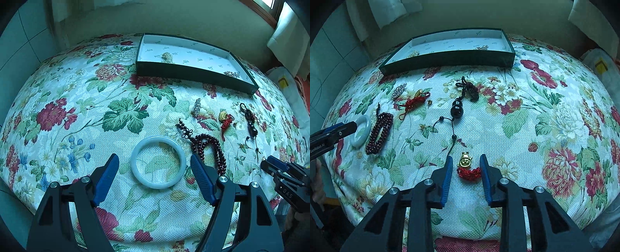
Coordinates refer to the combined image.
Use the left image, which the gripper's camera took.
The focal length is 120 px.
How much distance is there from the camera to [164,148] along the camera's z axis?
0.518ft

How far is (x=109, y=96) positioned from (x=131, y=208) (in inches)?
6.97

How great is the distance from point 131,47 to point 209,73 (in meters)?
0.24

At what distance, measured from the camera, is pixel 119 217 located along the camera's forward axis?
0.11 meters

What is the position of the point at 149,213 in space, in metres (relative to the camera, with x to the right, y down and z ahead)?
(-0.007, 0.105, 0.114)

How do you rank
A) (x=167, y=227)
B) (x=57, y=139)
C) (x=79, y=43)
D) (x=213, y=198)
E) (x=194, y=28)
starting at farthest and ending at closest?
(x=194, y=28) > (x=79, y=43) > (x=57, y=139) > (x=167, y=227) > (x=213, y=198)

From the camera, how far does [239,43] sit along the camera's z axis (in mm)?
452

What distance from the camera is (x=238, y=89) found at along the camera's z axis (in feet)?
0.80

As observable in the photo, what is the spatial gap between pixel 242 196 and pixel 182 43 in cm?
42.8

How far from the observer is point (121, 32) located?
0.43 meters

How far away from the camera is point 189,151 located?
159 millimetres

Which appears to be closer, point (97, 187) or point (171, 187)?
point (97, 187)

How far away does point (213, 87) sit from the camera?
238mm

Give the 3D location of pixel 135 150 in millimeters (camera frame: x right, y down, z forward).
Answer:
(-24, 32, 149)

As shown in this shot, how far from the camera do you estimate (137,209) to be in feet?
0.38

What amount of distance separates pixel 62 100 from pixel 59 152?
0.11 meters

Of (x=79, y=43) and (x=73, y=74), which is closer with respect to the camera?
(x=73, y=74)
